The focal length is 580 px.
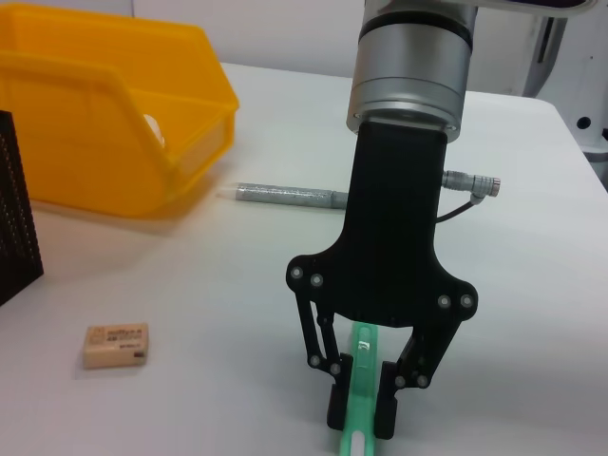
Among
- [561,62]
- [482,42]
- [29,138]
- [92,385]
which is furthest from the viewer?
[482,42]

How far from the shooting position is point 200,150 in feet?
1.497

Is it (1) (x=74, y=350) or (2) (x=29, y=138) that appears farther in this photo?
(2) (x=29, y=138)

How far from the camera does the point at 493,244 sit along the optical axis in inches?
17.98

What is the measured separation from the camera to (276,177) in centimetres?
53.0

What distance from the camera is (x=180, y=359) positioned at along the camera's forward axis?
0.324 m

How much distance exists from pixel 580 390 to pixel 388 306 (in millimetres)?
151

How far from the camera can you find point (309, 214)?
0.475 meters

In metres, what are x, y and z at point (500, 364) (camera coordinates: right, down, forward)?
(0.119, 0.078, 0.341)

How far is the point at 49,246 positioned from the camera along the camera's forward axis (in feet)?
1.337

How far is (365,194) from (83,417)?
17.6cm

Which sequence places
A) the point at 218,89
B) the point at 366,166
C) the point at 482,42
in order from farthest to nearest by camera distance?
the point at 482,42 > the point at 218,89 > the point at 366,166

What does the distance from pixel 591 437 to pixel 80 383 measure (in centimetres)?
26.6

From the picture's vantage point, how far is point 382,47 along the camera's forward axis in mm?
255

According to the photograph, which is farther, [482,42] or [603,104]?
[482,42]

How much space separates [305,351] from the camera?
0.336 meters

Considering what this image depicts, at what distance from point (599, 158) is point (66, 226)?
6.635ft

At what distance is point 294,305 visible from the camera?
0.372 meters

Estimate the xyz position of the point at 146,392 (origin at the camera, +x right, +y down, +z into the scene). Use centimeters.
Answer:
(-7.8, 8.4, 30.2)

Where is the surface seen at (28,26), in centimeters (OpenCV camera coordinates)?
(-23.9, -18.2, 51.8)

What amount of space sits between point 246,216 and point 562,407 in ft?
0.852

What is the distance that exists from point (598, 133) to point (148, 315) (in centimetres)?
203.5
